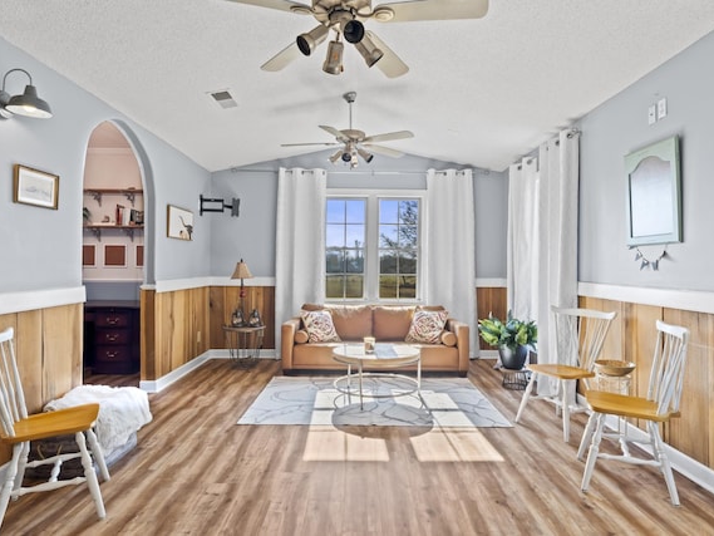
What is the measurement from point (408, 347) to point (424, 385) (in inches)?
25.4

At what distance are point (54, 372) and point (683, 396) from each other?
4150 mm

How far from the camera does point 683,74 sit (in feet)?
9.11

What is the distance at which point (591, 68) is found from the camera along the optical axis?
3.10m

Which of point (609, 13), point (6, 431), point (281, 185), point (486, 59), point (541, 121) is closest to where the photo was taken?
point (6, 431)

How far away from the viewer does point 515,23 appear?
8.76 feet

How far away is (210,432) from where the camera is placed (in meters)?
3.44

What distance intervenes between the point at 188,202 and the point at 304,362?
7.83 feet

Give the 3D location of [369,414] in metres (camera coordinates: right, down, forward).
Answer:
(0.11, 1.27, 3.84)

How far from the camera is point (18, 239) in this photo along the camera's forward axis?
276cm

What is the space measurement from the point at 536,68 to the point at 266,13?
1899mm

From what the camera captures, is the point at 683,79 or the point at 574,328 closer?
the point at 683,79

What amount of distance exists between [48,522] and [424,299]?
4.74 m

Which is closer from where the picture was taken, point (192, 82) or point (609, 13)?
point (609, 13)

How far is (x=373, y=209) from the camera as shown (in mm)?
6293

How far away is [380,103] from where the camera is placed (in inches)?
169

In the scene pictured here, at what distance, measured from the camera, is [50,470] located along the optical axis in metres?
2.67

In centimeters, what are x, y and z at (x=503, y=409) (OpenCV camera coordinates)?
(132, 127, 400)

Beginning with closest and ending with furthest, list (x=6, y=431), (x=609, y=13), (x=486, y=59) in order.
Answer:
(x=6, y=431) → (x=609, y=13) → (x=486, y=59)

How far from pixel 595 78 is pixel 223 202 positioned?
4568 millimetres

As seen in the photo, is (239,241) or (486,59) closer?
(486,59)

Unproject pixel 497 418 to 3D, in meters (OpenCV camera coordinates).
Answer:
(1.19, 1.27, 3.76)

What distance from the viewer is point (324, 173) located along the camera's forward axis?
6.02 m
